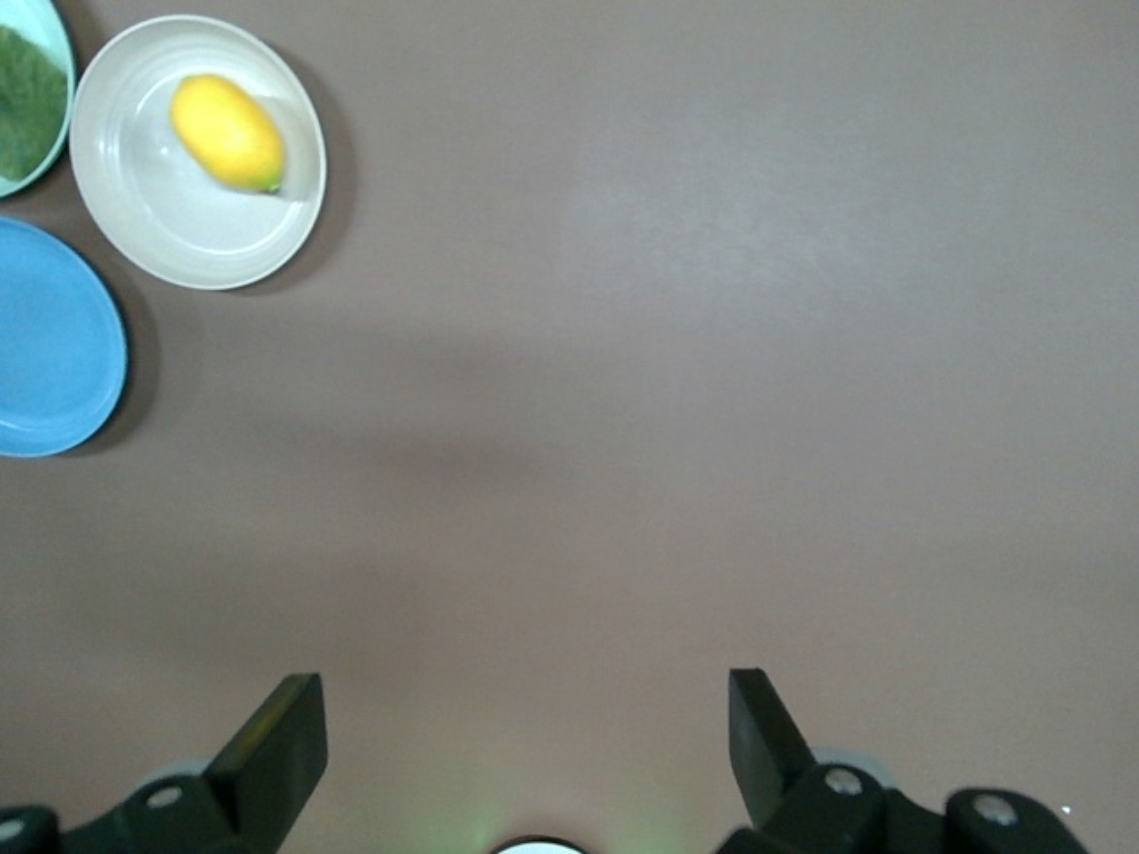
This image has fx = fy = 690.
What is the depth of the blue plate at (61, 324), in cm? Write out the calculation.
Physical span ≈ 17.0 cm
Edge pixels: (63, 244), (63, 449)
Apparent span = 449 - 244 = 205 px
Distance from the camera = focal length * physical span / apparent span = 690 * 17.0 / 205 = 57.2 cm
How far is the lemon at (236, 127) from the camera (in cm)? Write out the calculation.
Physical span ≈ 6.0 cm
Edge pixels: (200, 164), (259, 105)
Apparent span = sqrt((259 - 200)^2 + (164 - 105)^2) = 83 px
Distance from the camera = focal length * physical span / apparent span = 690 * 6.0 / 83 = 49.9 cm
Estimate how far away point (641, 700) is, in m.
0.638
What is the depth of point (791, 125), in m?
0.525
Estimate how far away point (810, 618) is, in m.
0.614
